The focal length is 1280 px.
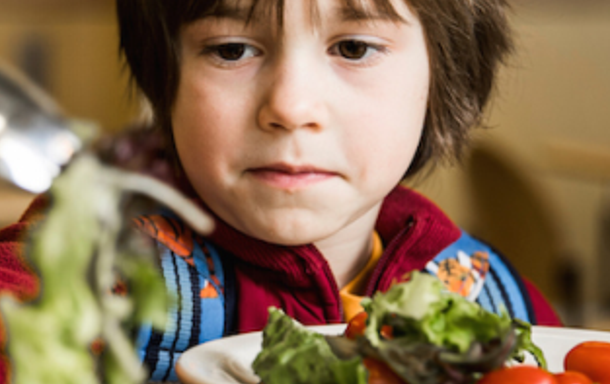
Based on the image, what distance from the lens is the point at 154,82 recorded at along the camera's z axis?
124 cm

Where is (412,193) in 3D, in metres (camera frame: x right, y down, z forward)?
(0.12, 0.00, 1.39)

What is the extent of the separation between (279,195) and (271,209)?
19 millimetres

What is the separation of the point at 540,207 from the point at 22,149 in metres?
3.55

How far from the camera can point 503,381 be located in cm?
76

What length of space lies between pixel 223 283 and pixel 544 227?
2.90 metres

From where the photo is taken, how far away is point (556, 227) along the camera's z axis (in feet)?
13.5

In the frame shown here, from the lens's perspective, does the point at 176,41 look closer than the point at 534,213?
Yes

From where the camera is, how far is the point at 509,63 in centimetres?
154

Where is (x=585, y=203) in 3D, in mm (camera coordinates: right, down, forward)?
(1289, 53, 5896)

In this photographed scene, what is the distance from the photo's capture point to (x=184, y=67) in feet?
3.72

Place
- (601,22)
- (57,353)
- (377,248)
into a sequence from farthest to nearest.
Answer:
(601,22) > (377,248) > (57,353)

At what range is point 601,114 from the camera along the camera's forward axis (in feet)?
19.3

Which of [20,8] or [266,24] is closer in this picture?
[266,24]

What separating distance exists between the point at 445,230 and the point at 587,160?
9.66 feet

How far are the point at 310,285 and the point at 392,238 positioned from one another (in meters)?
0.16

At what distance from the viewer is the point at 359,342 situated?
807mm

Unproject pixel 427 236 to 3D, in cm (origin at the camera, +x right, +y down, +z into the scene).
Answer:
(12, 5, 129)

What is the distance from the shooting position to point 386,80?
3.71 feet

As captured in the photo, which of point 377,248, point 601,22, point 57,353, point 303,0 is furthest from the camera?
point 601,22

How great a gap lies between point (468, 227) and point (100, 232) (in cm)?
375

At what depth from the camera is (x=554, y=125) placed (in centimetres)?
584

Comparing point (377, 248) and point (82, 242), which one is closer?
point (82, 242)
